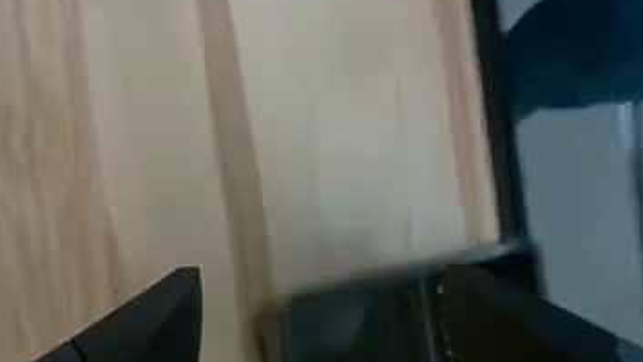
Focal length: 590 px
- what is the distance from camera to the point at [511, 138] minus the distance to the point at [122, 201]
- Compared with the point at [122, 201], the point at [511, 138] is farther from the lens by 10.8cm.
- How far from the camera would you say the point at [497, 245] is?
- From where the picture was taken, the point at [497, 245] is about 29.5cm away.
- I'd like to know the distance between the point at [497, 245] and the point at [24, 87].
- Measured in 3D, the distance from the point at [497, 245] to the point at [24, 87] is 22.2cm.
